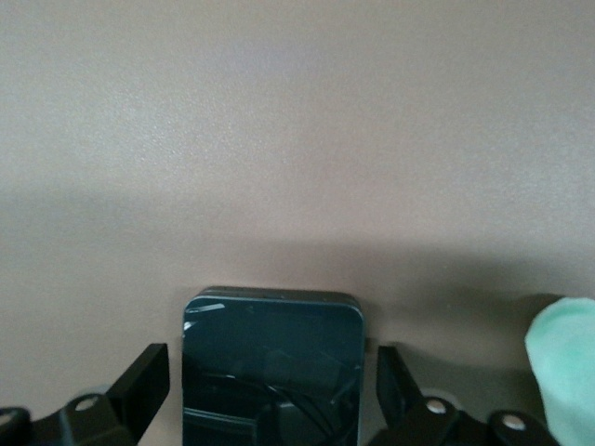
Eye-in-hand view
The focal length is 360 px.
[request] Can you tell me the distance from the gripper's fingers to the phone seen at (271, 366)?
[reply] 2.6cm
